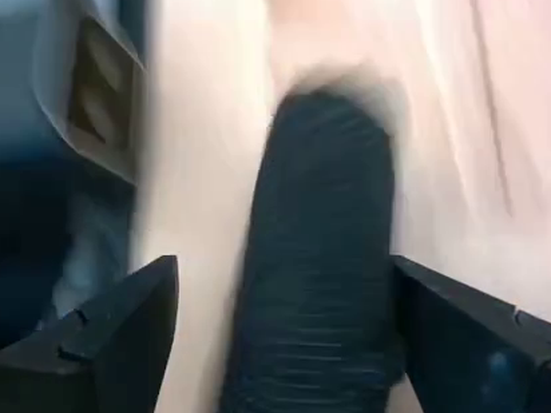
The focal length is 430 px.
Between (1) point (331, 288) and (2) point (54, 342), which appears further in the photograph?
(1) point (331, 288)

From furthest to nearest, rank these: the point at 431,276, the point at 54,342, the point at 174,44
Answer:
1. the point at 174,44
2. the point at 431,276
3. the point at 54,342

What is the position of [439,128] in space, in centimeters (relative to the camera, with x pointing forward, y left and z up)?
(13.2, -4.8, 2.3)

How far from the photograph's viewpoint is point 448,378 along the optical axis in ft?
0.26

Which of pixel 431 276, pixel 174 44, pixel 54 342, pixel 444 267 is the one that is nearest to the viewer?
pixel 54 342

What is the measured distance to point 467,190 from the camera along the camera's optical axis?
12.8 cm

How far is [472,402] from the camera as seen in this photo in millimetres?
73

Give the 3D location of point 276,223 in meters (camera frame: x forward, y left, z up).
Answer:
(0.095, 0.000, -0.004)

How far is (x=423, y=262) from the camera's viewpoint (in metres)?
0.13

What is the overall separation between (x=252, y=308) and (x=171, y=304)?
18mm

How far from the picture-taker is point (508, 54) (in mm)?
135

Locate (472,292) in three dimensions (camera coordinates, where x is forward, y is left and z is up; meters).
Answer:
(0.083, -0.036, -0.016)

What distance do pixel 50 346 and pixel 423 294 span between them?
0.07 metres

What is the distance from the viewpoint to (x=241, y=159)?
0.460ft

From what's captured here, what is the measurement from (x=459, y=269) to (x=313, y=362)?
58mm

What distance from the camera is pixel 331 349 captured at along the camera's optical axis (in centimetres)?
8.8

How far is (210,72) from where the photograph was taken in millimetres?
149

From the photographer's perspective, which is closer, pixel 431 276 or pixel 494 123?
pixel 431 276

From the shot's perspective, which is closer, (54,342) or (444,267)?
(54,342)

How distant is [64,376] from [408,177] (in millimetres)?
107

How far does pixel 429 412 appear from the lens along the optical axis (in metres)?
0.09

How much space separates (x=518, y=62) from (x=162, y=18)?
0.394ft
